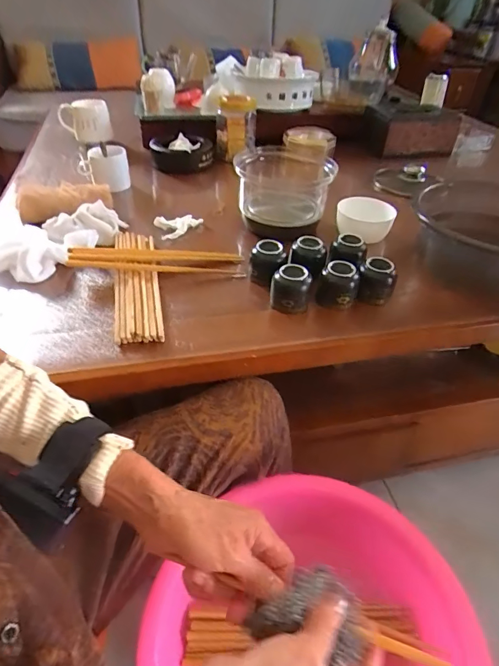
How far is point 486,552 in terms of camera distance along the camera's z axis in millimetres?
789

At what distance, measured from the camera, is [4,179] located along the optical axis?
1.731 metres

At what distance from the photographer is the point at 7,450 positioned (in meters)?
0.318

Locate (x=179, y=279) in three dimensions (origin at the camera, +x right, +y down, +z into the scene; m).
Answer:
(-0.099, -0.075, 0.579)

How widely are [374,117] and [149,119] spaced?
60.4 cm

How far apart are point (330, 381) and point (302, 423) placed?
0.127 metres

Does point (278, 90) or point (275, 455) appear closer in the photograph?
point (275, 455)

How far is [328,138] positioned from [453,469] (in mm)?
820

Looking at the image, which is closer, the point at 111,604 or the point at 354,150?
the point at 111,604

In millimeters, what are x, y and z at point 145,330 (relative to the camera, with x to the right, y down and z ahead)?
(-121, -3, 472)

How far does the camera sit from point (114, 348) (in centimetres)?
46.7

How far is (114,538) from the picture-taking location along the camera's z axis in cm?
39.9

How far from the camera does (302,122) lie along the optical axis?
1.105 m

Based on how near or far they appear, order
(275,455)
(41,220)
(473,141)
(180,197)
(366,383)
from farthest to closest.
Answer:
(473,141) > (180,197) > (366,383) > (41,220) > (275,455)

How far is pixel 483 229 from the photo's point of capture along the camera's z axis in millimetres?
680

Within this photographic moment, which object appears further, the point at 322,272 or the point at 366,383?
the point at 366,383

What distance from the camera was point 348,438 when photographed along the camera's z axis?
67.4 centimetres

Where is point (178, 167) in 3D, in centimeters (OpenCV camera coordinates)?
(-15.8, -36.6, 90.3)

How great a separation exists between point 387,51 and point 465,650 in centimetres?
154.4

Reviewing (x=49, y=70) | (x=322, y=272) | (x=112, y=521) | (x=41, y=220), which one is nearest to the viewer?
(x=112, y=521)

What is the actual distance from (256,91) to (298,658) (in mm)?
1118

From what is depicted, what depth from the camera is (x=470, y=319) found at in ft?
1.782

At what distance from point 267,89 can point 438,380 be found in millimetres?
792
